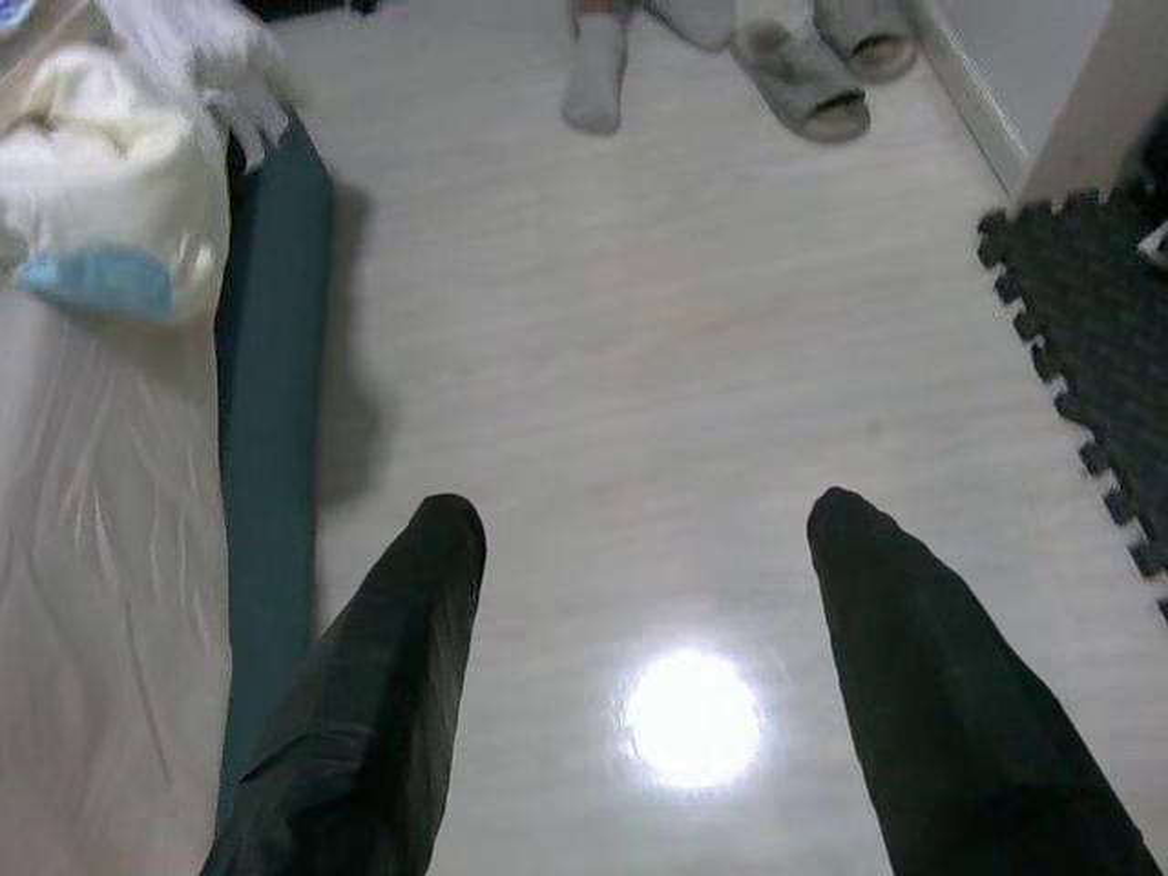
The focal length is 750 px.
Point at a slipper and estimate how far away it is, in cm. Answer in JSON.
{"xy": [805, 83], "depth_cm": 102.4}
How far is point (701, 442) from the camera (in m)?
0.85
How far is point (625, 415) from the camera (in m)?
0.89
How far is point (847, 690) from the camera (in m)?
0.09
